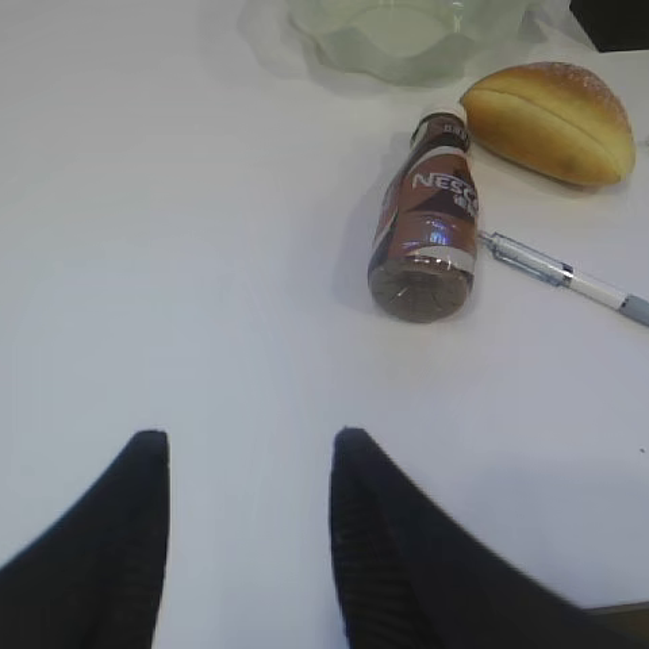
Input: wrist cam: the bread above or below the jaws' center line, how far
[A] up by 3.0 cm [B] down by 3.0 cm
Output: A
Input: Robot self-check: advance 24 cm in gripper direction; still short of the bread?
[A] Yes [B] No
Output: A
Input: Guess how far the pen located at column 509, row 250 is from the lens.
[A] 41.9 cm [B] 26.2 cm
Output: A
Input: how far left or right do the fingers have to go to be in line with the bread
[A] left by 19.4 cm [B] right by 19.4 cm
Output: B
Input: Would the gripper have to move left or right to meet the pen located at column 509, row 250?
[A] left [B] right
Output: B
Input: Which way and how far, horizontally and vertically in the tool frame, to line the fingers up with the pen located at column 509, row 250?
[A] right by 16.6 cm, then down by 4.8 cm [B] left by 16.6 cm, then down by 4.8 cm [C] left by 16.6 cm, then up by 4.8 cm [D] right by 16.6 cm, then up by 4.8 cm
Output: A
